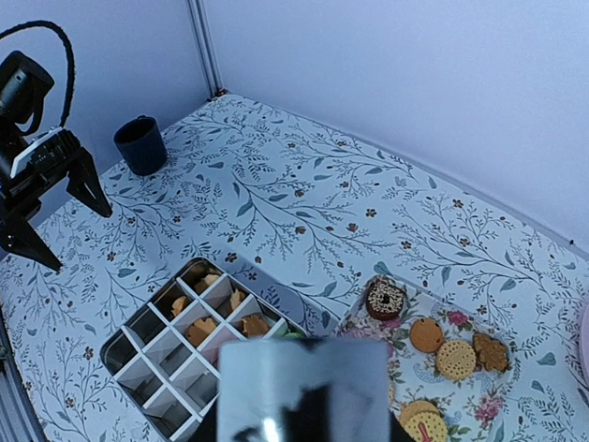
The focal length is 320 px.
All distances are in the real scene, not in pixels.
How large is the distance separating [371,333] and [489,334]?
146mm

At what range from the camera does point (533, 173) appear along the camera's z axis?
0.396 m

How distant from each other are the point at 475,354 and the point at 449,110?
355 millimetres

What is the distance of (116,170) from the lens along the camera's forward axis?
0.599 metres

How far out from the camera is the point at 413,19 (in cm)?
37.8

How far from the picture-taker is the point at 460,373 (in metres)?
0.289

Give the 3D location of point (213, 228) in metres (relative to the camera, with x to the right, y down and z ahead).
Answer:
(-0.122, 0.011, 0.474)

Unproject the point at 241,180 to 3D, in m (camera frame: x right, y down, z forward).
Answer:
(-0.091, -0.069, 0.535)

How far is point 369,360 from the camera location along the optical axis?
0.239ft

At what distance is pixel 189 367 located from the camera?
29.5 cm

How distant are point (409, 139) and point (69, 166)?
52.2 centimetres

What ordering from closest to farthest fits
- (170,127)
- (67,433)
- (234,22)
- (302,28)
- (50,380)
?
(67,433) < (50,380) < (302,28) < (234,22) < (170,127)

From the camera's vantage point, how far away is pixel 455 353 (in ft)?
1.000

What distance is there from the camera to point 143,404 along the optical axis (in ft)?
0.930

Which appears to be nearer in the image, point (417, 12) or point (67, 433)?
point (67, 433)

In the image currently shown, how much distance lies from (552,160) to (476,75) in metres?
0.171

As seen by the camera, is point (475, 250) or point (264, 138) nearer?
point (475, 250)

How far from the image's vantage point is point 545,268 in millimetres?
366

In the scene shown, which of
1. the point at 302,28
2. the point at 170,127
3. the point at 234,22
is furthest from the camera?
the point at 170,127

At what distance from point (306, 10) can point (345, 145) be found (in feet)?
0.856

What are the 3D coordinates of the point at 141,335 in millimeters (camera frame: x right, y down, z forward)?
(-184, 139, 339)

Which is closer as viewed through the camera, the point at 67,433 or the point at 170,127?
the point at 67,433

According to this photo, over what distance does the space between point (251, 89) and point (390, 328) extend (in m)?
0.621
